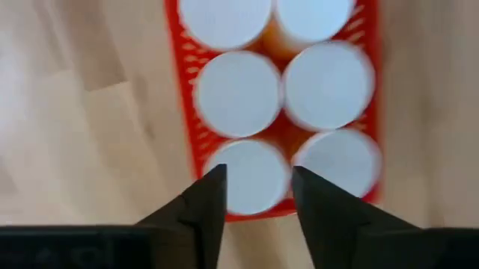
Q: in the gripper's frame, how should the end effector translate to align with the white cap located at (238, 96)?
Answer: 1 cm to the left, then 3 cm up.
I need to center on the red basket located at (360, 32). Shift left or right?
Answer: Right.
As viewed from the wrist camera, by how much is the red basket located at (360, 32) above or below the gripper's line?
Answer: 6 cm up.
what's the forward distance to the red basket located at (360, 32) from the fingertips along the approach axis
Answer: Roughly 5 cm.
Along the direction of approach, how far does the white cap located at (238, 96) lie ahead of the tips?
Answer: Roughly 3 cm.
